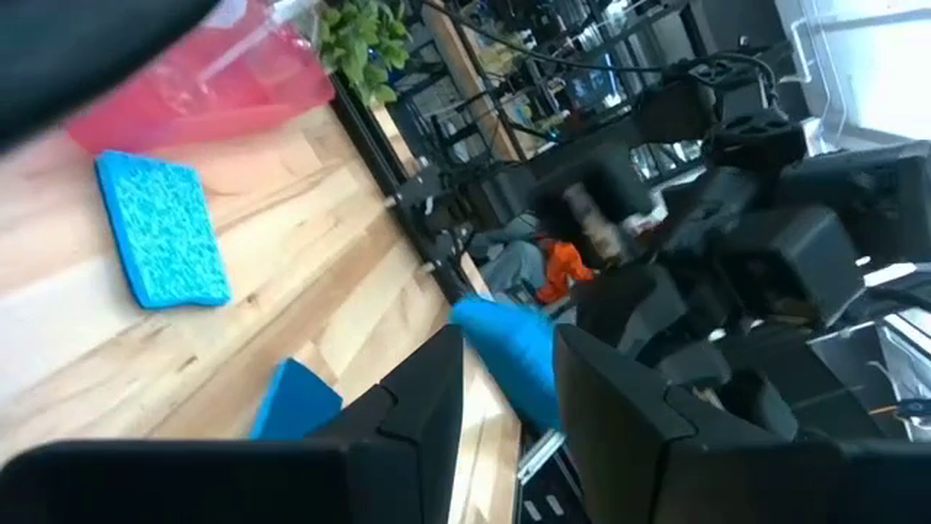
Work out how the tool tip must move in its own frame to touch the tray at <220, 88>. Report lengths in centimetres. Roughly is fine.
left: 22 cm, up: 6 cm and forward: 32 cm

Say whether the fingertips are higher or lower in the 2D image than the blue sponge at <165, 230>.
lower

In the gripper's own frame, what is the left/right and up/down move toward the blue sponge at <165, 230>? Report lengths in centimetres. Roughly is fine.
left: 21 cm and down: 3 cm

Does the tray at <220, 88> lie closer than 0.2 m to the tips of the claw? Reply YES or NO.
NO

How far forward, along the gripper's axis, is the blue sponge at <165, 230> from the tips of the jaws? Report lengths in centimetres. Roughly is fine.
20 cm

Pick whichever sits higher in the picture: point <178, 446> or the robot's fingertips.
the robot's fingertips

